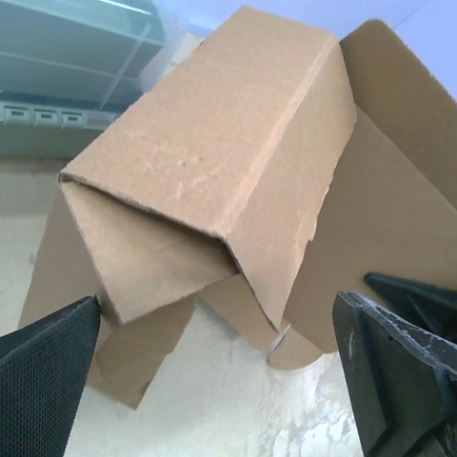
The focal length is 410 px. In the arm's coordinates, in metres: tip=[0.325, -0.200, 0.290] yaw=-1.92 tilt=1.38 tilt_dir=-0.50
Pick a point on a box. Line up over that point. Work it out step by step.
Box: at (298, 170)
Going straight down, the gripper lands at: (32, 380)
Gap right in the image ≈ 0.042 m
Gap up in the image ≈ 0.073 m
Image right, in the arm's axes = (cos(yaw), sin(yaw)) = (cos(-1.92), sin(-1.92)) = (-0.342, -0.940)
Image up, in the arm's axes = (-sin(yaw), cos(yaw)) = (0.940, -0.342)
Move = gap right × image right + gap up × image up = 0.042 × (-0.342, -0.940) + 0.073 × (0.940, -0.342) = (0.054, -0.064) m
Target = tip + move = (0.325, -0.200) + (0.054, -0.064) = (0.379, -0.264) m
Distance to move = √(0.054² + (-0.064)²) = 0.084 m
Lined up before moving (within 0.02 m)? 0.084 ≥ 0.02, so no
